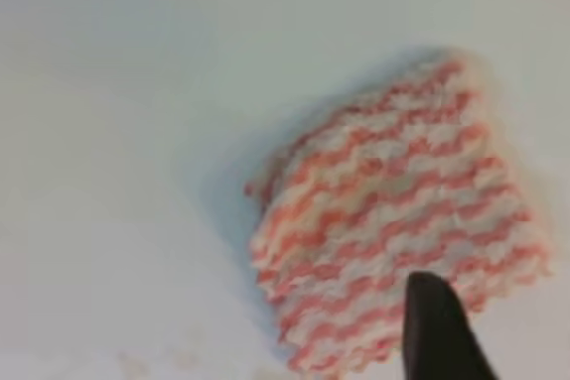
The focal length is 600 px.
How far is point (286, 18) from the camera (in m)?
0.263
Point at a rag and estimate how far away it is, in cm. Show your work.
Pixel: (402, 221)
Endpoints: (258, 283), (507, 159)
Size in the image = √((507 - 258)² + (283 - 159)²) = 278 px
Real size ≈ 11.5 cm
Depth = focal length × real size / size in the image = 600 × 11.5 / 278 = 24.8 cm
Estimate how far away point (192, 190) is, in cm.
26.9
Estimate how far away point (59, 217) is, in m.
0.278
